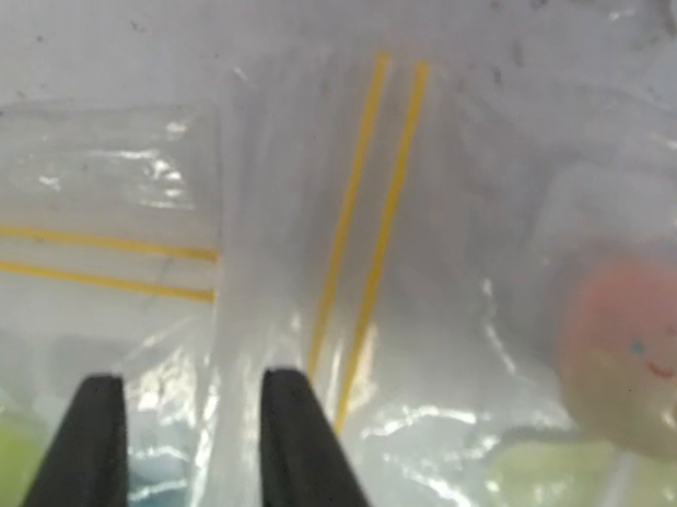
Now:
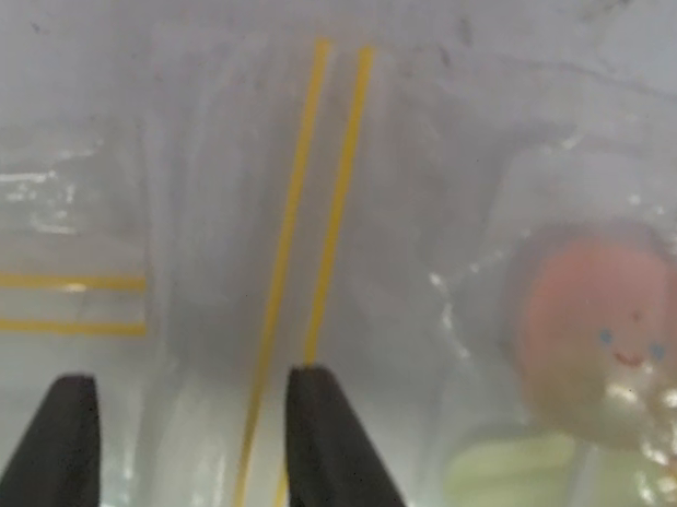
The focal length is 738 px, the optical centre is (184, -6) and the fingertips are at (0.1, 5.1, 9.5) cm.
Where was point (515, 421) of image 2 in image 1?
[554, 421]
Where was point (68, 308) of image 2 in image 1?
[150, 271]
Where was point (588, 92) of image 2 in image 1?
[635, 118]
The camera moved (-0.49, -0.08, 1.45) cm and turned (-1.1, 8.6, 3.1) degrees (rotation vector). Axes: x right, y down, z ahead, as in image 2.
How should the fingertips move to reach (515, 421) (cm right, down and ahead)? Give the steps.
Same point in image 1: (554, 421)
Lens distortion: small
With the camera's turn undone = (554, 421) rotated by (1.1, -8.6, -3.1) degrees = (441, 361)
Parallax in x = 441 - 515 = -74 px
Pixels from centre = 441 - 184 = 257 px
Depth = (focal length * move right - pixels from centre * move ahead) / parallax = (738 * (-0.49) - 257 * 1.45) / (-74) = (-361.62 - 372.65) / (-74) = -734.27 / (-74) = 9.9 cm
Right of the camera ~ 4.5 cm
Down from the camera ~ 5.4 cm
Offset = (right, down, depth) - fingertips = (4.5, 5.4, 9.9) - (0.1, 5.1, 9.5) = (4.4, 0.3, 0.4) cm
Would the fingertips close on that exact spot? maybe
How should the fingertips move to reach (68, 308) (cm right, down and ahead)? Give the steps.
Same point in image 1: (150, 271)
Lens distortion: small
With the camera's turn undone = (150, 271) rotated by (1.1, -8.6, -3.1) degrees = (53, 264)
Parallax in y = 264 - 308 = -44 px
Pixels from centre = 264 - (-6) = 270 px
Depth = (focal length * move down - pixels from centre * move ahead) / parallax = (738 * (-0.08) - 270 * 1.45) / (-44) = (-59.04 - 391.5) / (-44) = -450.54 / (-44) = 10.2 cm
Right of the camera ~ -1.6 cm
Down from the camera ~ 4.1 cm
Offset = (right, down, depth) - fingertips = (-1.6, 4.1, 10.2) - (0.1, 5.1, 9.5) = (-1.7, -1.0, 0.7) cm
Would the fingertips close on that exact spot? maybe
